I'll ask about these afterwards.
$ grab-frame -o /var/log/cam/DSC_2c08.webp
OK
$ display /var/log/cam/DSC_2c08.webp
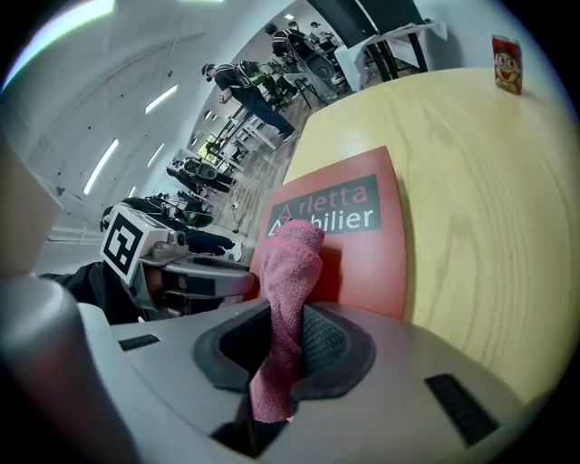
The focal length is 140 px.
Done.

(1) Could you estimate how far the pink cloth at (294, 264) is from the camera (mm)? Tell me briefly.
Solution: 88 mm or so.
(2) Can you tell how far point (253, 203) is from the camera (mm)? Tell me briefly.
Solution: 2037 mm.
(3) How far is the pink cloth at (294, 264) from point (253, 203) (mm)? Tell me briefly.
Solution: 2062 mm or so.
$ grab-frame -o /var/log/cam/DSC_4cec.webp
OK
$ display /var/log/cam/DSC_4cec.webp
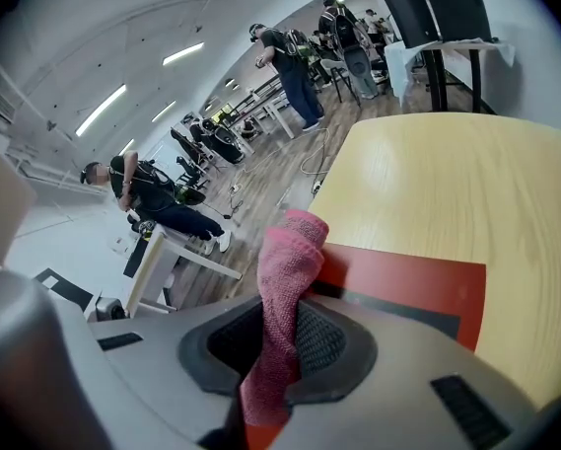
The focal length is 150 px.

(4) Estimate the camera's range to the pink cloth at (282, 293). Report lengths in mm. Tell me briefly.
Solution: Estimated at 82 mm.
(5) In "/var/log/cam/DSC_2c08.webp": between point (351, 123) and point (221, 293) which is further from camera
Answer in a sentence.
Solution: I think point (351, 123).
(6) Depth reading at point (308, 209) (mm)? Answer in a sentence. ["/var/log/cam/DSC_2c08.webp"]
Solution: Its depth is about 146 mm.
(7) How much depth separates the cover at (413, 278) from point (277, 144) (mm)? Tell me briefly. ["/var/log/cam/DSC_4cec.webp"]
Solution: 2376 mm.
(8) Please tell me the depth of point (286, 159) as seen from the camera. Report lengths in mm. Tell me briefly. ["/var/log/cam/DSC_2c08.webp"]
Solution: About 1887 mm from the camera.
